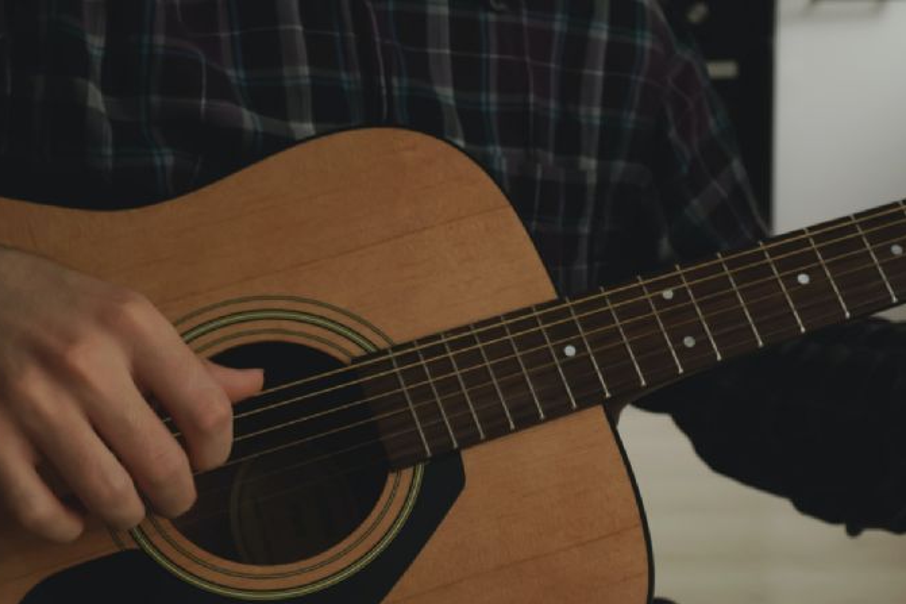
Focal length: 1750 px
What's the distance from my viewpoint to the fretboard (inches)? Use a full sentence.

The distance between the lens and the fretboard is 30.8 inches.

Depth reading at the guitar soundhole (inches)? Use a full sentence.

The estimated depth of the guitar soundhole from the camera is 30.2 inches.

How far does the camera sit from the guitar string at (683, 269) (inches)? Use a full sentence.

Seen from the camera, the guitar string at (683, 269) lies at a depth of 31.0 inches.

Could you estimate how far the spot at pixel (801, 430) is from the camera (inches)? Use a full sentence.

The distance from the camera to the spot at pixel (801, 430) comes out to 34.8 inches.

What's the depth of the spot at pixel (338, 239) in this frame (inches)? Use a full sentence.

The spot at pixel (338, 239) is at a depth of 29.8 inches.

